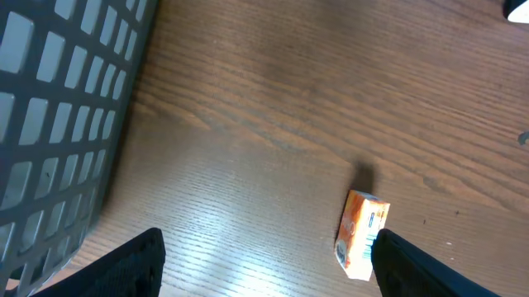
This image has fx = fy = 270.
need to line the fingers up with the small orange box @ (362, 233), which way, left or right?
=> right
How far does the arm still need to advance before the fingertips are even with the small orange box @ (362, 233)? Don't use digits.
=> eleven centimetres
